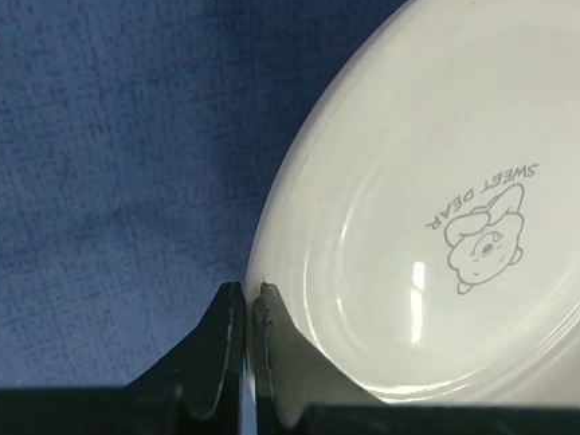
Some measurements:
Along the viewing direction, how far away is the spot at (245, 312)?
1: 24 centimeters
2: 93 centimeters
3: 47 centimeters
4: 12 centimeters
4
Measure the spot at (434, 310) to the spot at (200, 349), straight line.
1: 13 centimeters
2: 60 centimeters
3: 129 centimeters
4: 28 centimeters
1
When you look at this picture and think about how far things are from the camera, which would you say is nearer, the spot at (200, 349) or the spot at (407, 324)?
1: the spot at (407, 324)
2: the spot at (200, 349)
2
Where along the depth axis is the spot at (457, 63), counting from the camera?
1: 16 centimeters
2: 9 centimeters
3: 5 centimeters
4: 3 centimeters
1
